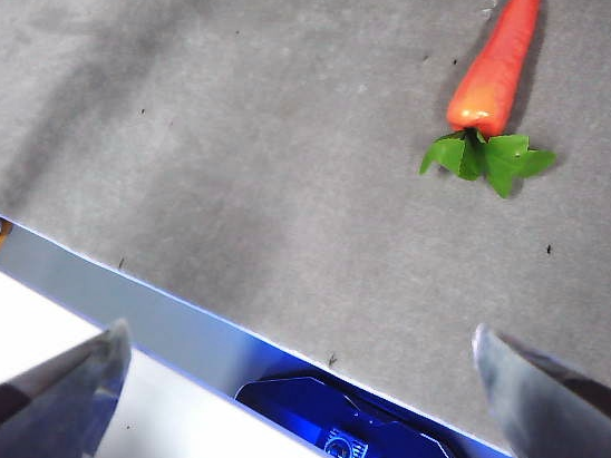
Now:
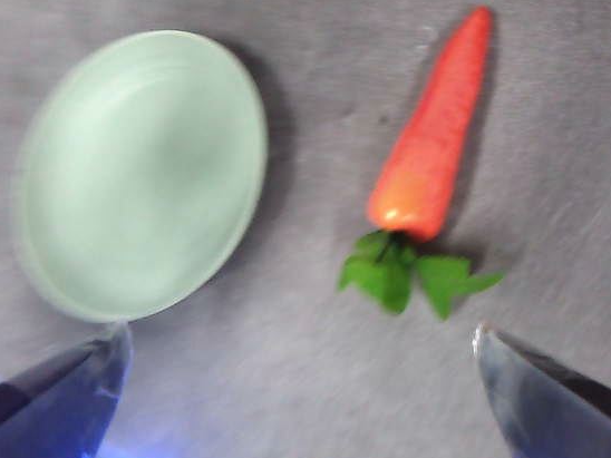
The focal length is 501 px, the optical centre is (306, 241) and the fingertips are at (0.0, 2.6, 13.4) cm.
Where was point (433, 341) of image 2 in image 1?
[493, 218]
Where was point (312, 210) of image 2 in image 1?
[394, 129]
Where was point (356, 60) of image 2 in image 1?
[433, 21]
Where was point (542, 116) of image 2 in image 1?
[582, 56]
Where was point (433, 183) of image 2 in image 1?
[499, 90]
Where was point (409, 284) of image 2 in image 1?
[477, 169]
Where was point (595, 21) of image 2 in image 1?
out of view
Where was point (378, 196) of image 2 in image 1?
[454, 105]
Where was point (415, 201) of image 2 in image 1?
[485, 103]
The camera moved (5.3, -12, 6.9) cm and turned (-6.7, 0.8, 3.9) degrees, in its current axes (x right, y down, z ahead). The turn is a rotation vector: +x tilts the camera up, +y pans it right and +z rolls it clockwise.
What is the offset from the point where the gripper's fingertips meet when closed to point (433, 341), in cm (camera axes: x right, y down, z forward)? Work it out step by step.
Match in image 1: (493, 218)
Lens distortion: small
Corrected for the turn = (493, 218) rotated by (6.7, -0.8, -3.9) degrees = (484, 146)
Parallax in y = 146 - 341 = -195 px
Pixels from centre = 146 - 241 = -95 px
Depth = (focal length * move down - pixels from centre * move ahead) / parallax = (501 * (-12) - (-95) * 6.9) / (-195) = (-6012 - (-655.5)) / (-195) = -5356.5 / (-195) = 27.5 cm
Right of the camera = (x - centre x) * depth / focal length = (433 - 306) * 27.5 / 501 = 7.0 cm
Down from the camera = (y - centre y) * depth / focal length = (341 - 241) * 27.5 / 501 = 5.5 cm
Offset = (right, down, depth) - fingertips = (7.0, 5.5, 27.5) - (0.0, 2.6, 13.4) = (7.0, 2.9, 14.1) cm
Between the fingers? no
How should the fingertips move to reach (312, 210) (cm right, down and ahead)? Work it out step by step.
Match in image 1: (394, 129)
Lens distortion: small
Corrected for the turn = (394, 129) rotated by (6.7, -0.8, -3.9) degrees = (380, 60)
Parallax in y = 60 - 210 = -150 px
Pixels from centre = 60 - 241 = -181 px
Depth = (focal length * move down - pixels from centre * move ahead) / parallax = (501 * (-12) - (-181) * 6.9) / (-150) = (-6012 - (-1248.9)) / (-150) = -4763.1 / (-150) = 31.8 cm
Right of the camera = (x - centre x) * depth / focal length = (312 - 306) * 31.8 / 501 = 0.4 cm
Down from the camera = (y - centre y) * depth / focal length = (210 - 241) * 31.8 / 501 = -2.0 cm
Offset = (right, down, depth) - fingertips = (0.4, -2.0, 31.8) - (0.0, 2.6, 13.4) = (0.4, -4.6, 18.4) cm
Between the fingers? no
